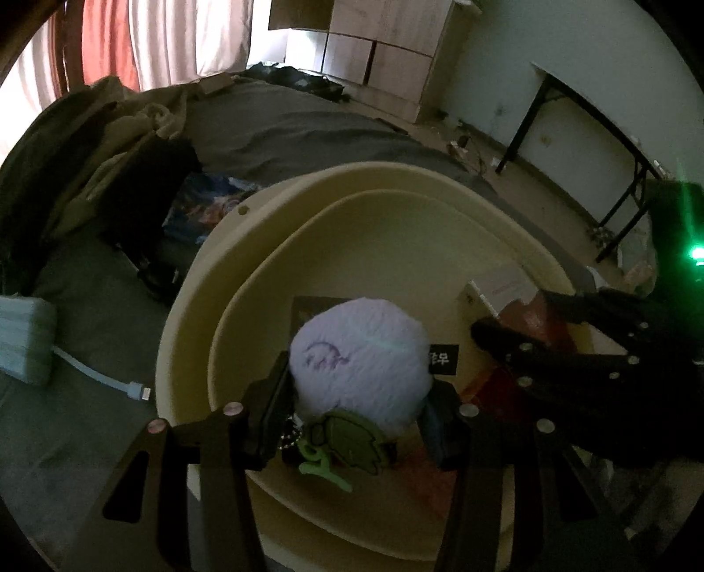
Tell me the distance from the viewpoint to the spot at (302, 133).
approx. 9.3 in
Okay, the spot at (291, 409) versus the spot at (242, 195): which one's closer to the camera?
the spot at (291, 409)
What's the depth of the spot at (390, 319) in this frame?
approx. 3.7 in
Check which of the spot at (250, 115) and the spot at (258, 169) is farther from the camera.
the spot at (250, 115)
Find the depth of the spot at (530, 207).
approx. 46.1 in
